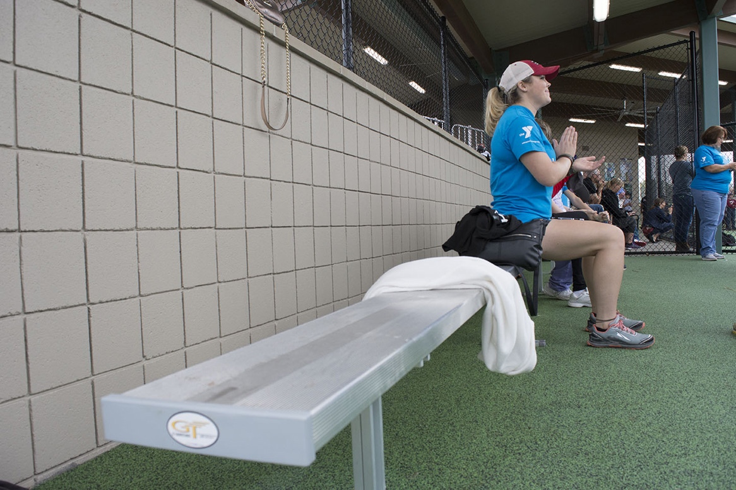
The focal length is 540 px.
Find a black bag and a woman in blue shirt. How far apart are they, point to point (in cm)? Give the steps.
Black bag: pixel (498, 238), depth ≈ 205.9 cm
Woman in blue shirt: pixel (534, 190), depth ≈ 214.5 cm
Difference across the image ≈ 24.9 cm
Depth difference = 214.5 - 205.9 = 8.6 cm
Total distance = √(difference across the image² + depth difference²) = √(24.9² + 8.6²) = 26.3 cm
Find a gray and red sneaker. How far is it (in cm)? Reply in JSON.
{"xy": [619, 336], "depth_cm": 214.3}
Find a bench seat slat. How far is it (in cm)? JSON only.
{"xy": [296, 378], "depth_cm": 86.6}
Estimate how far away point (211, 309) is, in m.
1.659
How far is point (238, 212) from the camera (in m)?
1.754
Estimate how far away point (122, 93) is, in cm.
142.3
